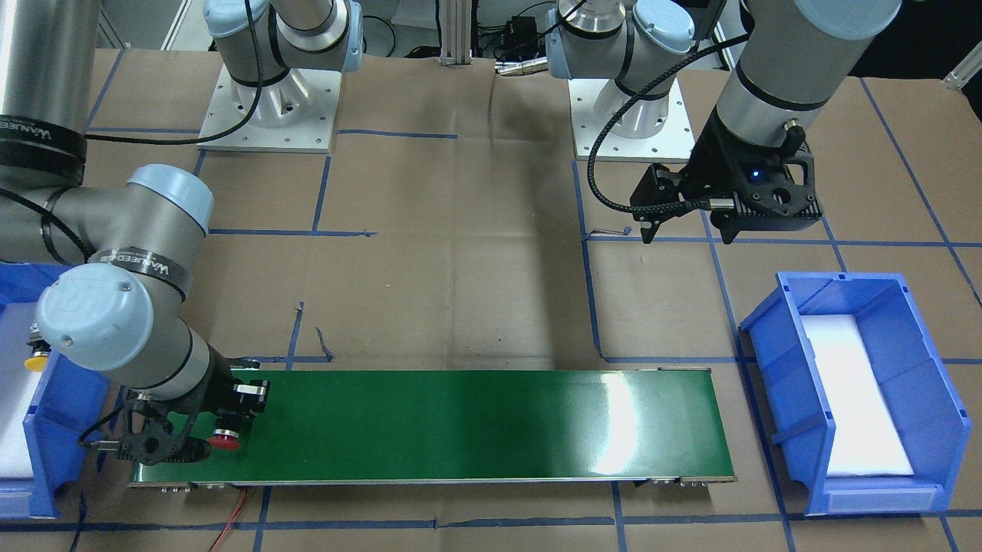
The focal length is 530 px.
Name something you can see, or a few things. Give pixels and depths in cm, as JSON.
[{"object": "red black conveyor wire", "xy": [244, 491], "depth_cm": 73.3}, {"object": "aluminium frame post", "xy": [456, 15], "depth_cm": 108.9}]
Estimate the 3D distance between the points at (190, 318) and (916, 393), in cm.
111.1
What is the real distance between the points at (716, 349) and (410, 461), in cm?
53.0
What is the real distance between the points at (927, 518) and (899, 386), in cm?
18.7
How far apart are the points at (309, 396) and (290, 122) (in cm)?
59.5
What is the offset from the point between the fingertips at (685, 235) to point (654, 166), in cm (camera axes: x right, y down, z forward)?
-6.0, -6.0, -8.5
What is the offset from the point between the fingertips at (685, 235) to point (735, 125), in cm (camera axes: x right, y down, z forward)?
-1.9, -7.6, -16.5
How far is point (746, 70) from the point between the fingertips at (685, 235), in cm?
22.3
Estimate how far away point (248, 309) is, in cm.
88.3
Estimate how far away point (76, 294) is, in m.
0.413
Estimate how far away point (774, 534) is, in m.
0.747
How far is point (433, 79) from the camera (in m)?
1.170
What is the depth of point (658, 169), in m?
0.511
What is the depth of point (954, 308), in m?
0.950
